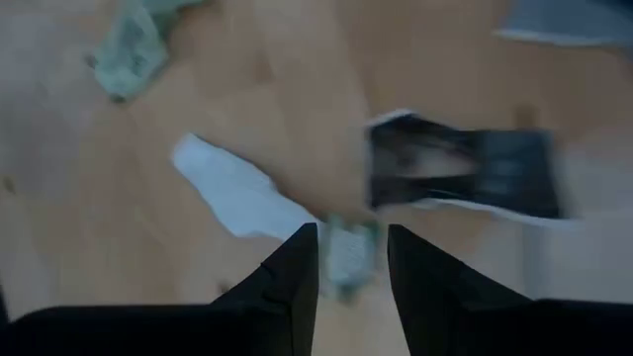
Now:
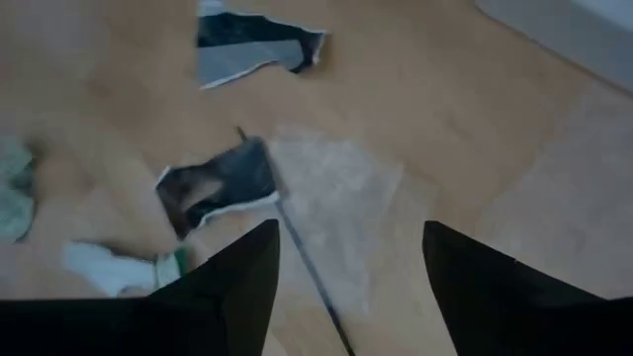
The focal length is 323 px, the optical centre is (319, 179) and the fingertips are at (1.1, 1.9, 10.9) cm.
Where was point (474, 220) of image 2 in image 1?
out of view
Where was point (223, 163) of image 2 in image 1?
[490, 143]
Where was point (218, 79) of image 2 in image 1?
[534, 32]
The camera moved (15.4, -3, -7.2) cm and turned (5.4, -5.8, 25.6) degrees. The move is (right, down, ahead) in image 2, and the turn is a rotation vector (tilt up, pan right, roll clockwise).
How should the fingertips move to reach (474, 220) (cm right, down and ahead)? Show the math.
Match in image 1: out of view, so can't triangulate
Estimated depth ≈ 18.9 cm
Right of the camera = (x − centre x) × depth ÷ focal length = (474 − 319) × 18.9 ÷ 323 = 9.1 cm
Down from the camera = (y − centre y) × depth ÷ focal length = (220 − 179) × 18.9 ÷ 323 = 2.4 cm
From the fingertips = (right, down, depth) − fingertips = (9.1, 2.4, 18.9) − (1.1, 1.9, 10.9) = (8.0, 0.5, 8.0) cm
Is that point where the fingertips would close? no
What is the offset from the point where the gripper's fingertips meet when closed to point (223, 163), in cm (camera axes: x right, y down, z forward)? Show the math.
Match in image 1: (490, 143)
Lens distortion: small
With the camera's turn undone = (490, 143) rotated by (-5.4, 5.8, -25.6) degrees = (502, 91)
Shift in x = 502 − 223 = 279 px
Pixels from centre = 502 − 319 = 183 px
Depth = (focal length × move right − pixels from centre × move ahead) ÷ shift = (323 × 15.4 − 183 × (-7.2)) ÷ 279 = (4974.2 − (-1317.6)) ÷ 279 = 6291.8 ÷ 279 = 22.6 cm
Right of the camera = (x − centre x) × depth ÷ focal length = (223 − 319) × 22.6 ÷ 323 = -6.7 cm
Down from the camera = (y − centre y) × depth ÷ focal length = (163 − 179) × 22.6 ÷ 323 = -1.1 cm
From the fingertips = (right, down, depth) − fingertips = (-6.7, -1.1, 22.6) − (1.1, 1.9, 10.9) = (-7.8, -3.0, 11.7) cm
Is that point where the fingertips would close? no
